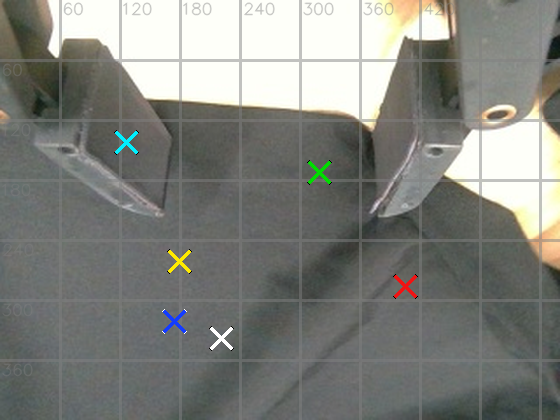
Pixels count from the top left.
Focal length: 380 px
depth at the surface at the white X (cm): 18.2
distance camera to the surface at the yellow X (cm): 17.7
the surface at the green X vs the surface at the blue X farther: surface at the blue X
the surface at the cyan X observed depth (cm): 9.0
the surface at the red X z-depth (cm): 16.0
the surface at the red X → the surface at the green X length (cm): 6.2
